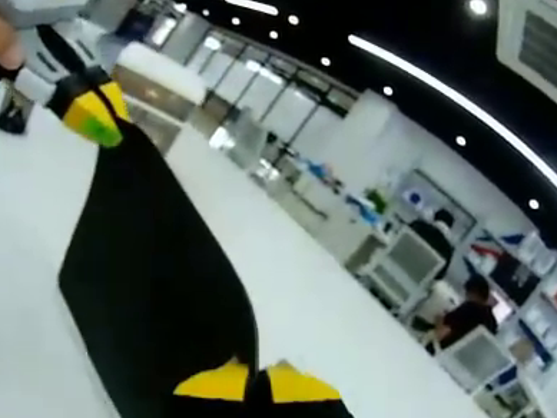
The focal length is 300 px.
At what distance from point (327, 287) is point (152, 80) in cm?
69.9

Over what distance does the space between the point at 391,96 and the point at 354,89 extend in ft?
2.46

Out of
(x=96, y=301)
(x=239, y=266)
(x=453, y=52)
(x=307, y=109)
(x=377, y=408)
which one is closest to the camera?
(x=96, y=301)

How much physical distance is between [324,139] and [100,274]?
573.4cm

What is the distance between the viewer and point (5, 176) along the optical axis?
0.34 m

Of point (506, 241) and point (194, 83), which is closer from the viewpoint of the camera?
point (194, 83)

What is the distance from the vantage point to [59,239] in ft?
1.12

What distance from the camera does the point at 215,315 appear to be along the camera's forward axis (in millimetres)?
129

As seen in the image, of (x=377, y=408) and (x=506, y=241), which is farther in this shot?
(x=506, y=241)

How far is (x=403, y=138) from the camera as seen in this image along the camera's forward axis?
5117 millimetres

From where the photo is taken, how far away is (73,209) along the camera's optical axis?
41.2 cm

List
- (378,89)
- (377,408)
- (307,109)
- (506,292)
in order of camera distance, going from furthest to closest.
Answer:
1. (307,109)
2. (378,89)
3. (506,292)
4. (377,408)

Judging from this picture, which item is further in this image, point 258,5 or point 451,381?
point 258,5

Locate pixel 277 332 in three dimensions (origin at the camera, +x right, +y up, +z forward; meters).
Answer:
(-0.001, -0.215, 0.498)

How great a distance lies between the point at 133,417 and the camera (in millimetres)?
178

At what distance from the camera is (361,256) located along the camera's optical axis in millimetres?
2987

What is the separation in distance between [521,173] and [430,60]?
239.1 centimetres

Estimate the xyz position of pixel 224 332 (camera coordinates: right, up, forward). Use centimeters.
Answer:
(-2.4, -5.5, 12.5)

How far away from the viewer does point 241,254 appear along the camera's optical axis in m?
0.67

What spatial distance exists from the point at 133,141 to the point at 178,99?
535mm

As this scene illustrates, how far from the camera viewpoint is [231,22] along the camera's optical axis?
19.189 ft

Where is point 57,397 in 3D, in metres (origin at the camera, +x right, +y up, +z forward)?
(-0.199, -0.169, 0.181)

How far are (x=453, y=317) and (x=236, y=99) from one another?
5.47m
